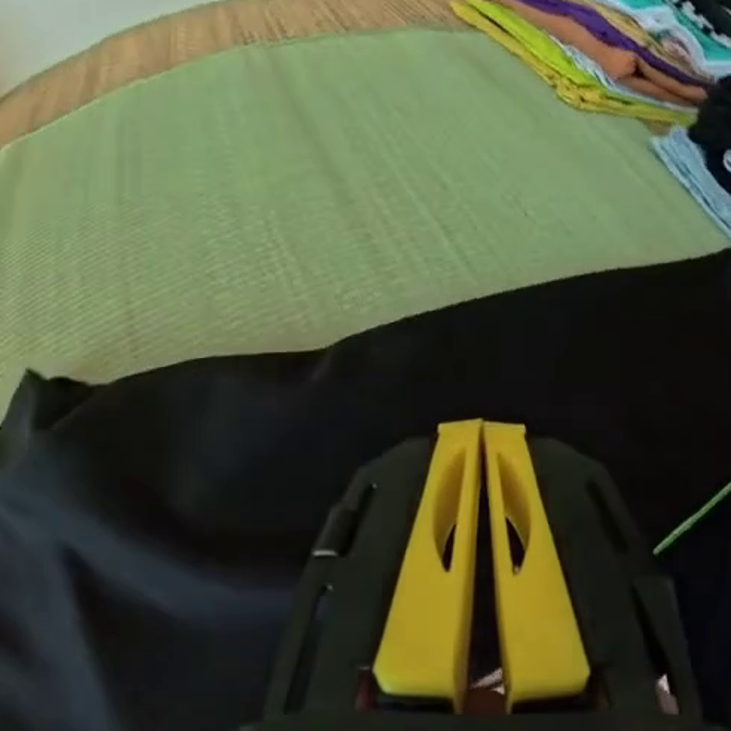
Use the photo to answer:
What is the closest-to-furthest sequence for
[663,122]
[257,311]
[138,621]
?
[138,621] < [257,311] < [663,122]

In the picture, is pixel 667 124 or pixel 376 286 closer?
pixel 376 286

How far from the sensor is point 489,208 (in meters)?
0.467

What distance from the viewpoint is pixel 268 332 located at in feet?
1.284

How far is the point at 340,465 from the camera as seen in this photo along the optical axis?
0.302 m

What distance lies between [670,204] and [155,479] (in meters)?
0.730

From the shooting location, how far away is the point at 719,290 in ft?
1.251

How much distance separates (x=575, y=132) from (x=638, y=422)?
50.5 cm

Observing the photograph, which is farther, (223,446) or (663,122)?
(663,122)

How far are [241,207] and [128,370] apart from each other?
21.0 cm

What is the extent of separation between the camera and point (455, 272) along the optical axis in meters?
0.422

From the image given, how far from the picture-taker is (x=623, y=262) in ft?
1.448

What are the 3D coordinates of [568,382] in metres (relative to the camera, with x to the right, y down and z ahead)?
(0.167, 0.011, 0.321)

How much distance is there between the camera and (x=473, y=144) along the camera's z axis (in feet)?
1.715

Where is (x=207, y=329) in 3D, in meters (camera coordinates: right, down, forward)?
(-0.150, -0.037, 0.395)

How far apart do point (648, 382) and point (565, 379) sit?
90 millimetres

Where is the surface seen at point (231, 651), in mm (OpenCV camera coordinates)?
(-110, 196, 256)

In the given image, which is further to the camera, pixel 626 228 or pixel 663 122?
pixel 663 122

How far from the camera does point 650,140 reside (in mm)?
591

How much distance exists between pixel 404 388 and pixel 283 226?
24.1cm

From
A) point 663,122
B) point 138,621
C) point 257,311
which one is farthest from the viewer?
point 663,122

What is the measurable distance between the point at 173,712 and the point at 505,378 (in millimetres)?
371

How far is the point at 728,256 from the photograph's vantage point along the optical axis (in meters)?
0.406
